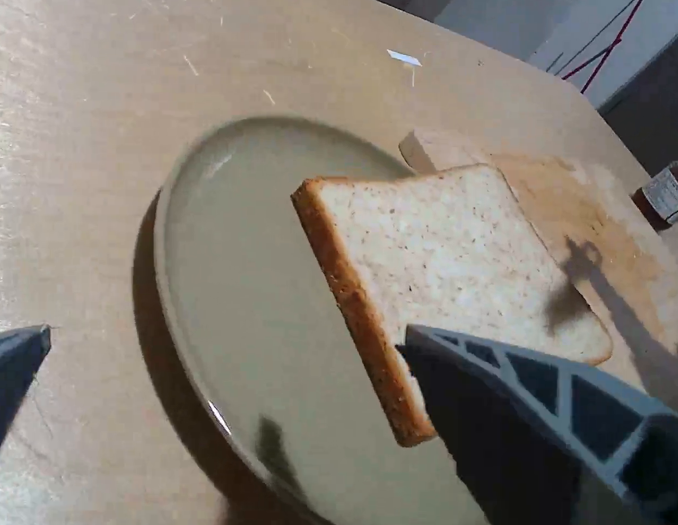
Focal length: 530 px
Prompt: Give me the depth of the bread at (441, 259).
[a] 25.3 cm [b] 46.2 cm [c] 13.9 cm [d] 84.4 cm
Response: [a] 25.3 cm

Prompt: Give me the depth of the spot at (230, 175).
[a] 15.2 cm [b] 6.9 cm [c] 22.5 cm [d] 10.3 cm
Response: [c] 22.5 cm

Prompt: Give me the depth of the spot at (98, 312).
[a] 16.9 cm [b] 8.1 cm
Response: [a] 16.9 cm

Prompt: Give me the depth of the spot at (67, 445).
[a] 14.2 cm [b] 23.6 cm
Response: [a] 14.2 cm

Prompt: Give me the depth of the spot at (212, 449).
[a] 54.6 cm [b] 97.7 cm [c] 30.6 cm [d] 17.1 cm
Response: [d] 17.1 cm

